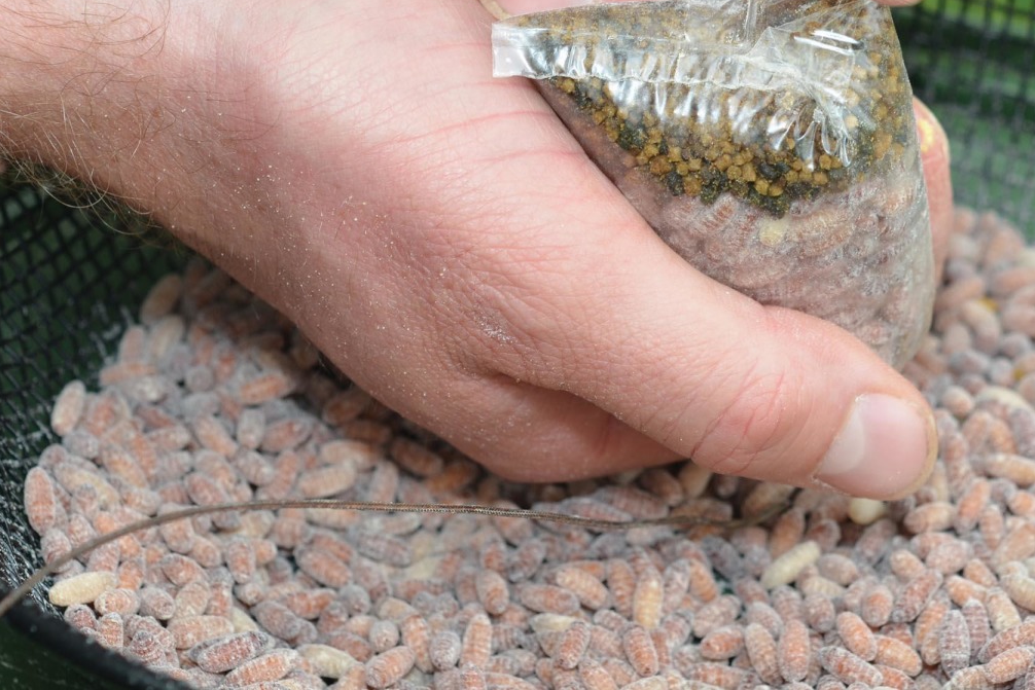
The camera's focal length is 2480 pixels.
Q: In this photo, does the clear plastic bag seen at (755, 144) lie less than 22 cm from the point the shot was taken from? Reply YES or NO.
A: NO
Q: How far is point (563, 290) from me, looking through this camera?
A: approx. 34.9 cm
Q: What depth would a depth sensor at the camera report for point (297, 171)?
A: approx. 35.7 cm
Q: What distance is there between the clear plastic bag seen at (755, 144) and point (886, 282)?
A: approx. 3.8 cm
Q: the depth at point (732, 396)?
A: approx. 35.3 cm
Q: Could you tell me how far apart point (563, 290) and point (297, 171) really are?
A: approx. 4.2 cm
